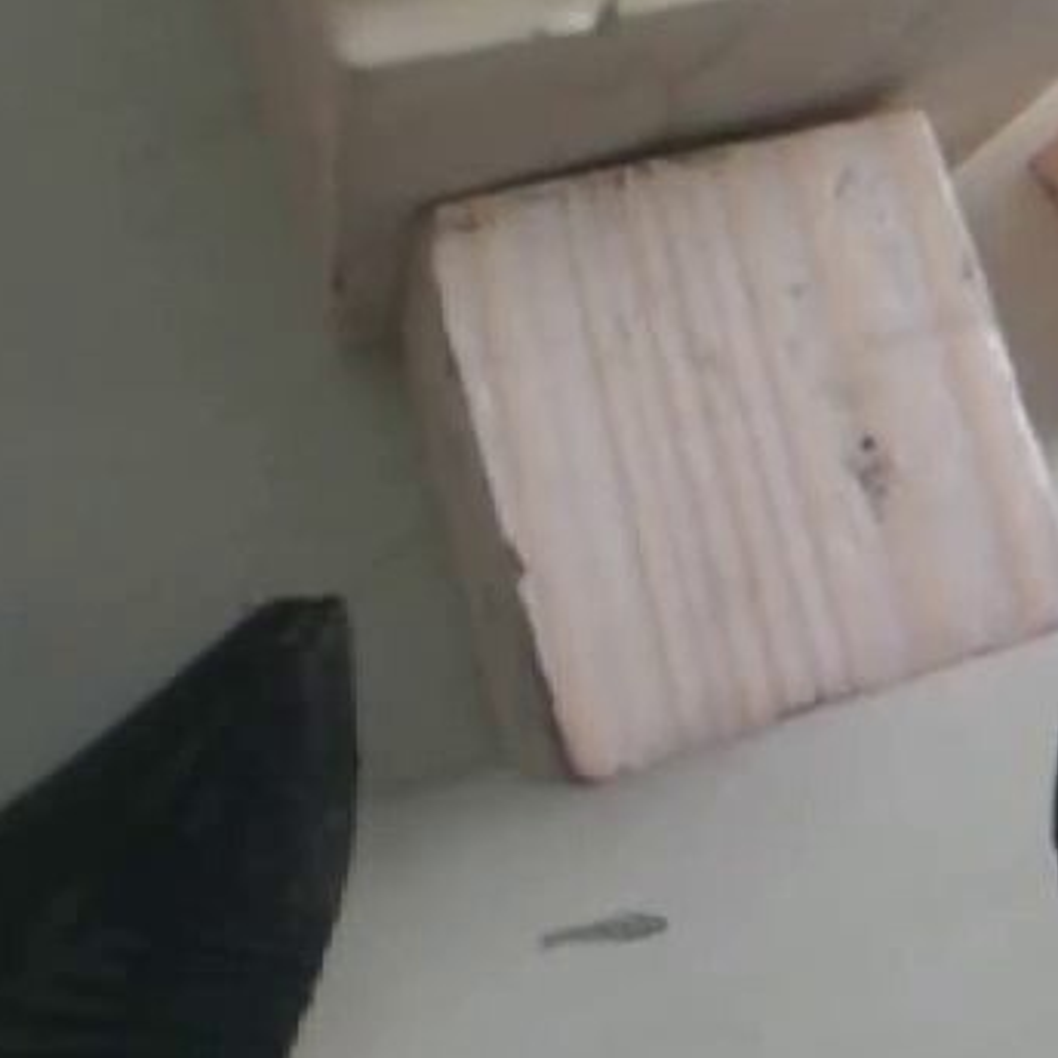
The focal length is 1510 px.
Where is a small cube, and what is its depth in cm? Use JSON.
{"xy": [739, 465], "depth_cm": 13.0}
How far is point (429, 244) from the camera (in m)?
0.129
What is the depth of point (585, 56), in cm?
11.0
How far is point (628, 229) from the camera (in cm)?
13.2
